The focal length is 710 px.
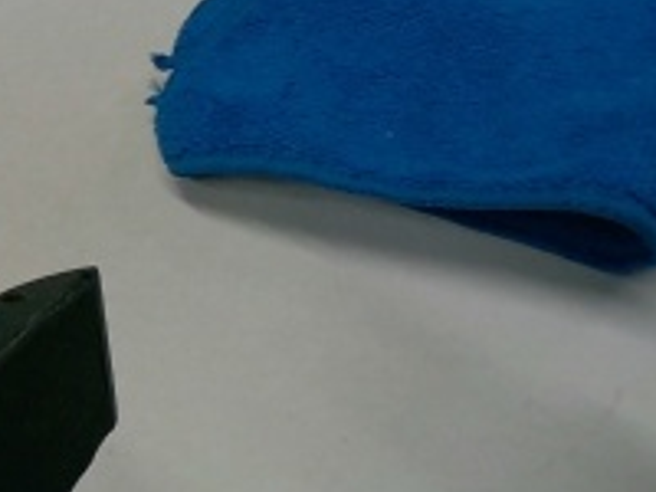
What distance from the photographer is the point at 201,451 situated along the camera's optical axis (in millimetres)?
154

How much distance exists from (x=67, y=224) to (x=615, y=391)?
5.93 inches

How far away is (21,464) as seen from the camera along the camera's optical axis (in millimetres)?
76

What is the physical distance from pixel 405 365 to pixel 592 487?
4.5 centimetres

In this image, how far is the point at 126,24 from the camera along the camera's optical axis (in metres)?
0.26

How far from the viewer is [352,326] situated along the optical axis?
0.531ft

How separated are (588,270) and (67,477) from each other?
0.12 m

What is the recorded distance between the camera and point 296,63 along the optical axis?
0.20m

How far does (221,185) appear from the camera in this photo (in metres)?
0.20

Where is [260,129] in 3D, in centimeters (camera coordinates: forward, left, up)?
(18.2, 1.7, 2.9)

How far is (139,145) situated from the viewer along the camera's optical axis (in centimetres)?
21.7

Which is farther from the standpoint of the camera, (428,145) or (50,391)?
(428,145)

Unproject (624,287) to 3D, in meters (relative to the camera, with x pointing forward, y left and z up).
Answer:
(0.150, -0.064, -0.009)

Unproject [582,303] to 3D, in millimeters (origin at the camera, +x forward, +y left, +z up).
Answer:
(150, -55, -12)

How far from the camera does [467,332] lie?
0.15m

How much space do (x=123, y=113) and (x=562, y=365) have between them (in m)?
0.16

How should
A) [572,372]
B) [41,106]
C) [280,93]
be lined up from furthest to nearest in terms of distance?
[41,106] > [280,93] > [572,372]

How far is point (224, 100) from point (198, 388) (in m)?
0.08

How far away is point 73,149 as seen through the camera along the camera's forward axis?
8.84 inches

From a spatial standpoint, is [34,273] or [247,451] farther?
[34,273]

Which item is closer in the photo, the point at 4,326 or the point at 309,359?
the point at 4,326

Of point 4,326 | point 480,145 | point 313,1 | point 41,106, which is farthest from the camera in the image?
point 41,106
